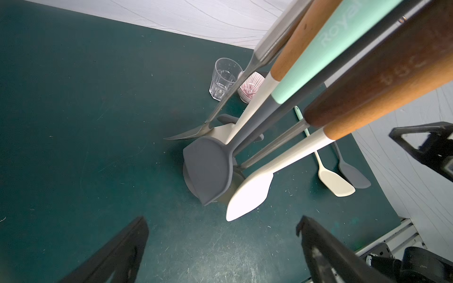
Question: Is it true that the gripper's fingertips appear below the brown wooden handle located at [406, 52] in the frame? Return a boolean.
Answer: true

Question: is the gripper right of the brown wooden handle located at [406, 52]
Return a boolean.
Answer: false

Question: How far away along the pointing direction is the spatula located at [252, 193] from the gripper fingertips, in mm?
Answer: 119mm

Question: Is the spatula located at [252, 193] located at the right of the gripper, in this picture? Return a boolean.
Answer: true

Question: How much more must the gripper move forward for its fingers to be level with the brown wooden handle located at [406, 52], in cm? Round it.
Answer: 1cm

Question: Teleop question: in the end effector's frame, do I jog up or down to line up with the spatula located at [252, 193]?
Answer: down

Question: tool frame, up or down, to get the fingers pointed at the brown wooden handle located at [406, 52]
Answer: up

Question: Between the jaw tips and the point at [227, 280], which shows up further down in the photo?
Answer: the point at [227, 280]

